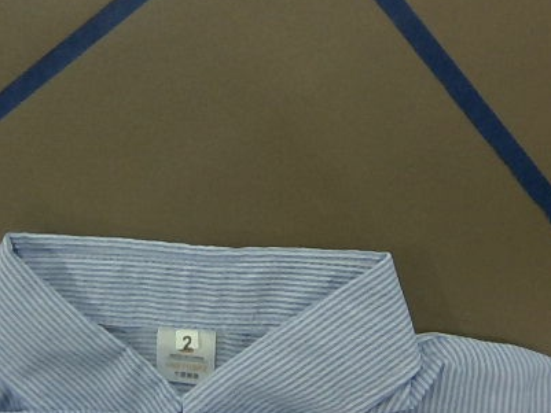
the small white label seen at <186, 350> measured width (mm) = 24
